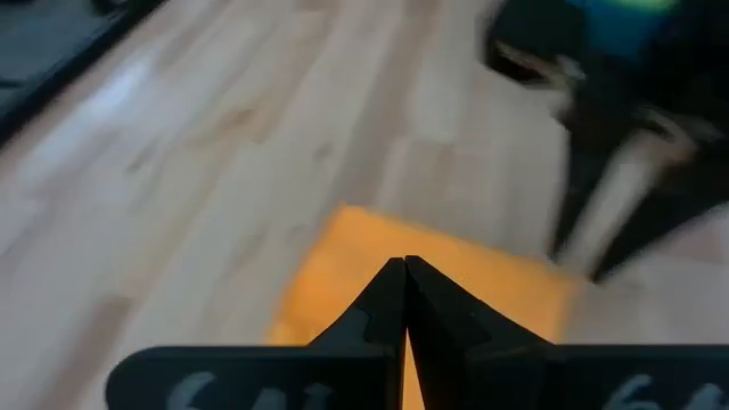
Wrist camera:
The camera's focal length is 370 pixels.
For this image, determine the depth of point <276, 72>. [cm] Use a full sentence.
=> Relative to the camera, point <276, 72> sits at a depth of 37.7 centimeters.
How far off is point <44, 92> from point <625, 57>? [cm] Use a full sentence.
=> The distance of point <625, 57> from point <44, 92> is about 49.6 centimeters.
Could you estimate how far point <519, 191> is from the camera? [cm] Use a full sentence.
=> From the viewpoint of this photo, point <519, 191> is 26.8 centimeters away.
